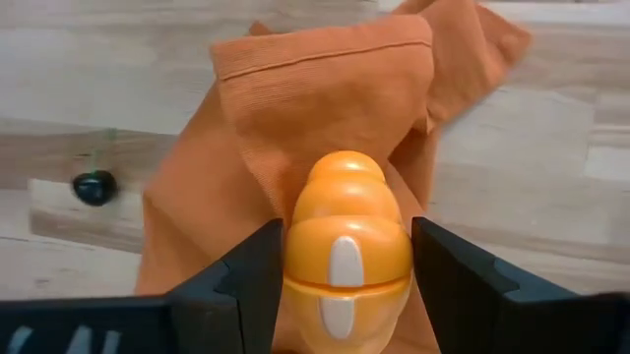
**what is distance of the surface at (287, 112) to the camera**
5.1 inches

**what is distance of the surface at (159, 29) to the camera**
8.3 inches

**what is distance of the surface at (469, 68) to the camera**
6.5 inches

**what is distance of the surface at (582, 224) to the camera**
6.7 inches

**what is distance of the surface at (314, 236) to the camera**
3.6 inches

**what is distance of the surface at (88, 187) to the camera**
8.2 inches

